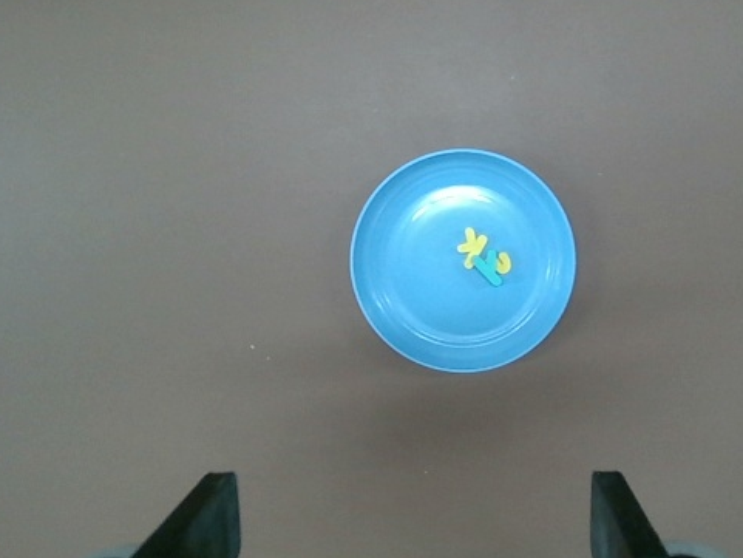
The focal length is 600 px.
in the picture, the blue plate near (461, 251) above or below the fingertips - above
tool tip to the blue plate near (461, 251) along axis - 0.381m
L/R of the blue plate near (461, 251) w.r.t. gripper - right
